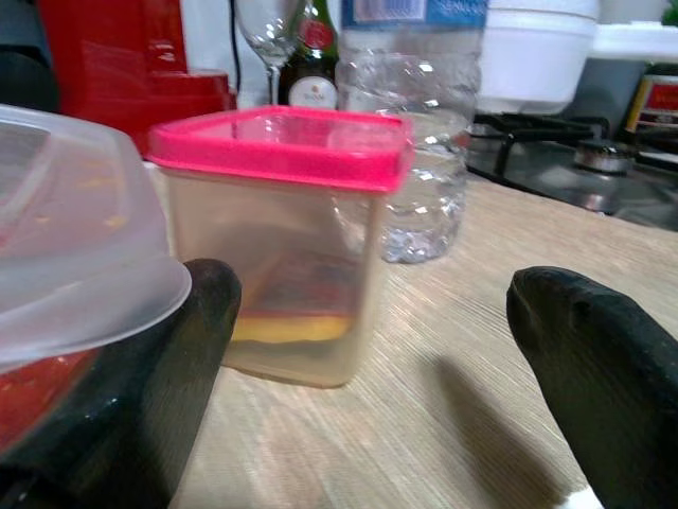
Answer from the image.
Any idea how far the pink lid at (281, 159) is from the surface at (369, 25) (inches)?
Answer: 3.9 in or so.
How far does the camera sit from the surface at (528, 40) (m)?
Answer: The surface at (528, 40) sits about 0.421 m away.
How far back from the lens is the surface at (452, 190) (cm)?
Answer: Maybe 19.6 cm.
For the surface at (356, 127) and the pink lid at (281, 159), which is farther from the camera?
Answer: The surface at (356, 127).
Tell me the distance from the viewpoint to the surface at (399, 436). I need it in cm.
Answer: Looks like 10.9 cm.
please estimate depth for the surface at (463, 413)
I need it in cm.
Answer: 11.7 cm, roughly.
